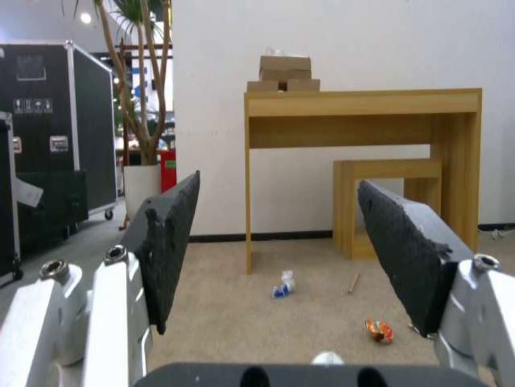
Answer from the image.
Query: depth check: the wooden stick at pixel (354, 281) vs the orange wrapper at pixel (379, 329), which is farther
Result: The wooden stick.
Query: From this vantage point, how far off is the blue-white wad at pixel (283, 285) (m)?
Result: About 1.229 meters.
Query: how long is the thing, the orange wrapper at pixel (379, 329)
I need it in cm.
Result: About 9.0 centimeters.
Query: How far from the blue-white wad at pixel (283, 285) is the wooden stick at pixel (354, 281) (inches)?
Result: About 14.7 inches.
